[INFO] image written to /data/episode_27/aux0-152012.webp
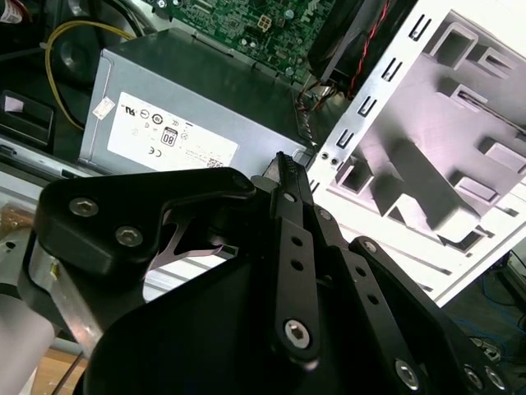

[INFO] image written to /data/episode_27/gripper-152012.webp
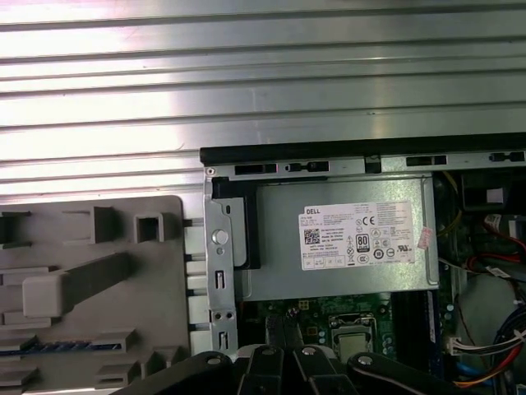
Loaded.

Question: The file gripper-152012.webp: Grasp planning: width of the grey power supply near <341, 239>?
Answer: about 77 millimetres

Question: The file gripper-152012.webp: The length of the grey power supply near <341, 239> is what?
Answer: about 109 millimetres

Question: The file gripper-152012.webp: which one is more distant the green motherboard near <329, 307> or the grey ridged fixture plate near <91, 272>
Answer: the green motherboard

